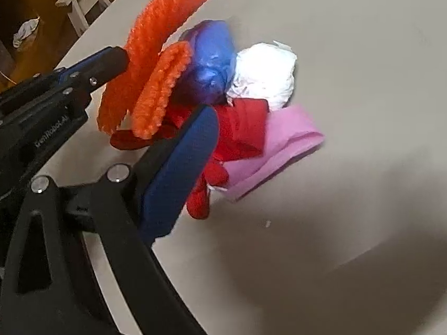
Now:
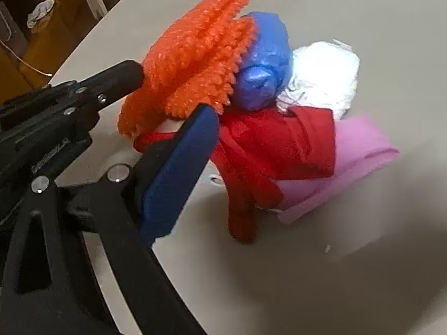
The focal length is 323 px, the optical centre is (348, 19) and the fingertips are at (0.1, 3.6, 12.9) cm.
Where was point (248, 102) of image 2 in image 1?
[201, 99]
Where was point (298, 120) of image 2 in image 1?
[235, 109]
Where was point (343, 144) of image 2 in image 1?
[274, 129]
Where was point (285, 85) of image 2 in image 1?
[230, 82]
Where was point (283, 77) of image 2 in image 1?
[226, 76]
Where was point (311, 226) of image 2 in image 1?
[255, 203]
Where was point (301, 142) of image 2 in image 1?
[235, 126]
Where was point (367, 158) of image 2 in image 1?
[292, 140]
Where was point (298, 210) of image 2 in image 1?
[241, 188]
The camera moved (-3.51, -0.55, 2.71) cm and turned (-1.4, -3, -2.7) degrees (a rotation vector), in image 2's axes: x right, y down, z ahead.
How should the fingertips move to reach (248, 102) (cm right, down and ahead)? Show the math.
In image 1: (201, 99)
Lens distortion: too large to triangulate
Depth ≈ 18.5 cm
Right of the camera ≈ -6.0 cm
Down from the camera ≈ 5.1 cm
Offset = (right, down, depth) − fingertips = (-6.0, 5.1, 18.5) − (0.1, 3.6, 12.9) = (-6.1, 1.5, 5.6) cm
Would closing now pinch that exact spot? no
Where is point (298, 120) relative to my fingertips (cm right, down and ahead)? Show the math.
In image 1: (235, 109)
Lens distortion: too large to triangulate
Depth ≈ 16.1 cm
Right of the camera ≈ -2.6 cm
Down from the camera ≈ 5.3 cm
Offset = (right, down, depth) − fingertips = (-2.6, 5.3, 16.1) − (0.1, 3.6, 12.9) = (-2.7, 1.7, 3.2) cm
Would closing now pinch that exact spot? no
